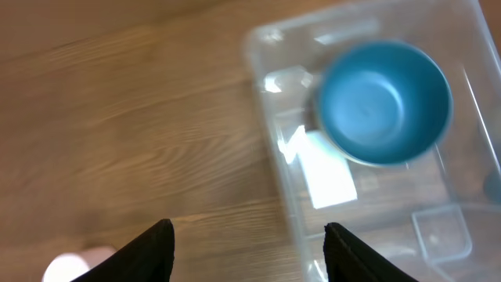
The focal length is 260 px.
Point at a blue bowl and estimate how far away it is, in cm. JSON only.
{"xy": [383, 103], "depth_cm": 40.0}
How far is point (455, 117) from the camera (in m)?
0.41
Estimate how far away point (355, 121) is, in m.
0.41
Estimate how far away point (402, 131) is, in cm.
38.5
